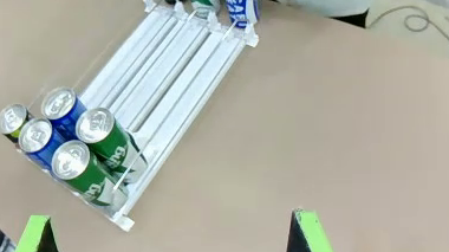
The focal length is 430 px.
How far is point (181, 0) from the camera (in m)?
0.815
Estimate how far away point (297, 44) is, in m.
0.690
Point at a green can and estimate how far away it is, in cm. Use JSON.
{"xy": [76, 165], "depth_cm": 49.8}
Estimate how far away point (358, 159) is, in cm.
55.2
